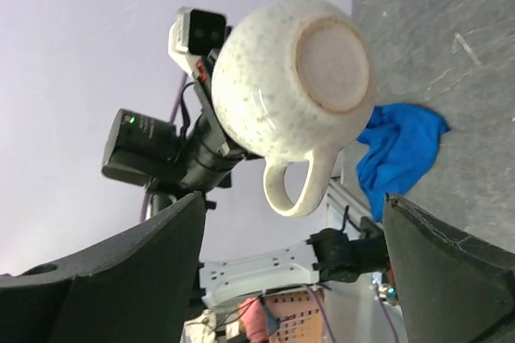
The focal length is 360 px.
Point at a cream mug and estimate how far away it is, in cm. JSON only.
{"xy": [293, 87], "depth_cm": 17.9}
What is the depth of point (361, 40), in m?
0.20
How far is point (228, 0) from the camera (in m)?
0.77
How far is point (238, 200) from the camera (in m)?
0.90
